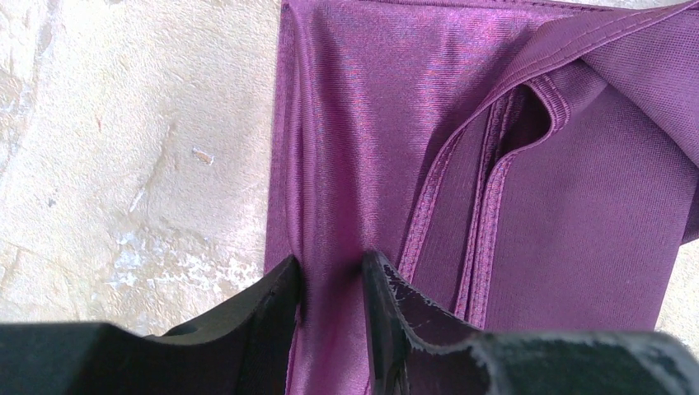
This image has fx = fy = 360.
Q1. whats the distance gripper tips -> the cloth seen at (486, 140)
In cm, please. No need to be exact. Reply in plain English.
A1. Distance is 8 centimetres.

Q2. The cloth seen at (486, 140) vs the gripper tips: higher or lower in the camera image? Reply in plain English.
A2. The cloth seen at (486, 140) is higher in the camera image.

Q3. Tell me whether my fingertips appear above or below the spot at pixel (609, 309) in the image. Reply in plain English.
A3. The fingertips appear above the spot at pixel (609, 309) in the image.

